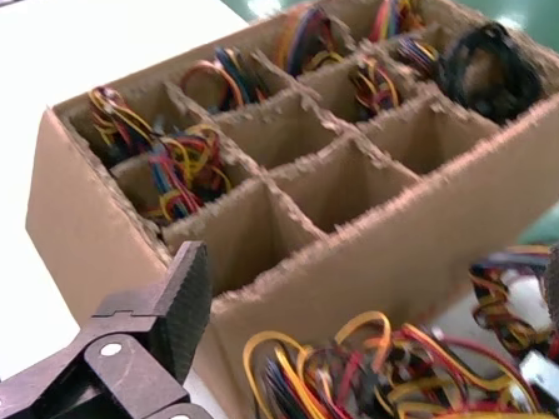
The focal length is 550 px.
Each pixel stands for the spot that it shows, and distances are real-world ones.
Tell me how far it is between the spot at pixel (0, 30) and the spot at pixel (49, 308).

roughly 63 centimetres

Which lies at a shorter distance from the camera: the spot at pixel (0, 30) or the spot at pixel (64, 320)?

The spot at pixel (64, 320), I think.

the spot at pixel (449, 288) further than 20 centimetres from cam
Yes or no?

yes

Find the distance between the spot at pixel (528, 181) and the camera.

Depth: 46 centimetres.

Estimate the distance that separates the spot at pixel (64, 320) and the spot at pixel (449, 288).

roughly 41 centimetres

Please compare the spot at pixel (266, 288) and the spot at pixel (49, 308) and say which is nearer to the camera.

The spot at pixel (266, 288) is closer.

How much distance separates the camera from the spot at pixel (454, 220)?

Roughly 42 centimetres from the viewpoint.

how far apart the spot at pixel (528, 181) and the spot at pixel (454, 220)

~9 centimetres

